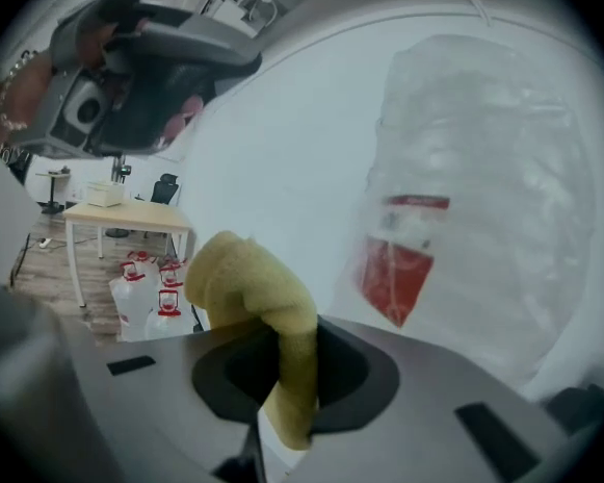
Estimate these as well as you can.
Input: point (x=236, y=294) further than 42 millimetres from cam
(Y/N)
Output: Y
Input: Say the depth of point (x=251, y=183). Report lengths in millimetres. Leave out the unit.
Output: 666
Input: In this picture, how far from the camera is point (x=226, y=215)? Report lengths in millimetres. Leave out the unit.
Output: 797
